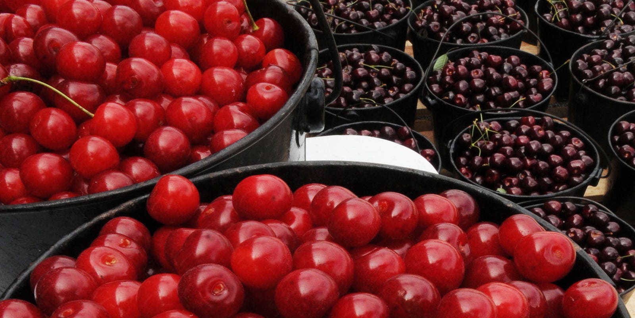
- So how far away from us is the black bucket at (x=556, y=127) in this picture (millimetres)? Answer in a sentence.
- The camera is 1241 mm from the black bucket at (x=556, y=127).
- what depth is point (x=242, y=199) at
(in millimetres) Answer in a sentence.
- That's 727 mm.
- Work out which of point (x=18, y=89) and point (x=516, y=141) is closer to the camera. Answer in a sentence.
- It's point (x=18, y=89).
